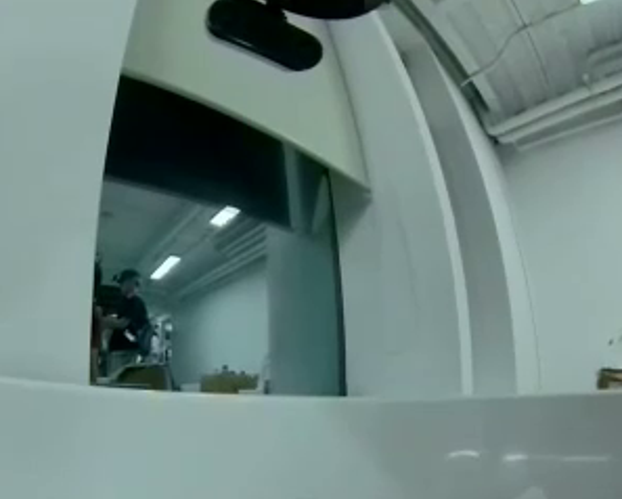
Nearer to camera: the spot at 463,248, or the spot at 465,298? The spot at 465,298
Camera distance of the spot at 38,204 in centimetres? About 22.3 cm
whats closer to the camera the spot at 354,185 or the spot at 449,191 The spot at 354,185
How far is the spot at 465,298 from the spot at 160,97 in centimetres? About 101.0 cm
Which is farther away in this picture, the spot at 30,139 or the spot at 160,97? The spot at 160,97
Give the 3D distance separating the spot at 449,191 and the spot at 38,204. Answer in centimetres. About 177.9 cm
The spot at 30,139 and the spot at 354,185: distance in centimetres? About 92.6 cm
